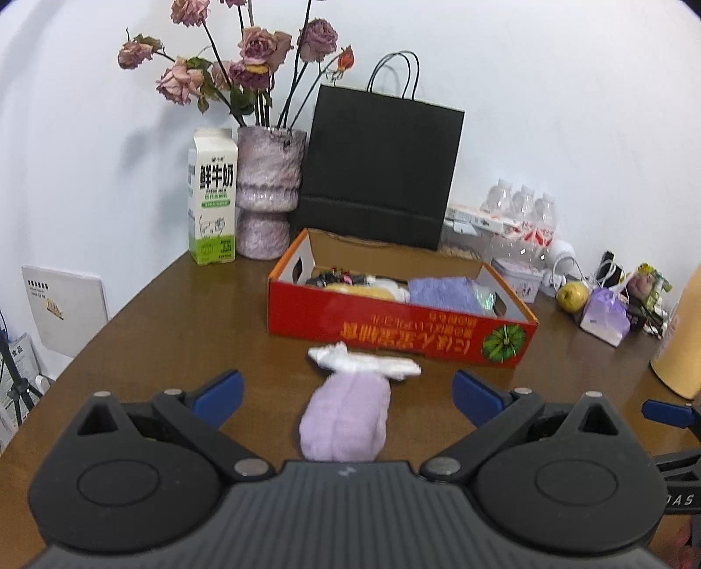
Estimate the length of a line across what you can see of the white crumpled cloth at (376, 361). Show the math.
Physical size ≈ 11.5 cm
Endpoints: (307, 353), (420, 367)
Size in pixels = √((420 - 307)² + (367 - 353)²) = 114 px
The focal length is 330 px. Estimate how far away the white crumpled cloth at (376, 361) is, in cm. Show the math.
Depth = focal length × physical size / size in pixels = 330 × 11.5 / 114 = 33.3 cm
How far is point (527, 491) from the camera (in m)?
0.047
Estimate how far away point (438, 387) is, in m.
0.335
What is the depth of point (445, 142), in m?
0.493
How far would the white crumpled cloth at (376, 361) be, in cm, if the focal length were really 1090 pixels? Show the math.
Depth = focal length × physical size / size in pixels = 1090 × 11.5 / 114 = 110.0 cm
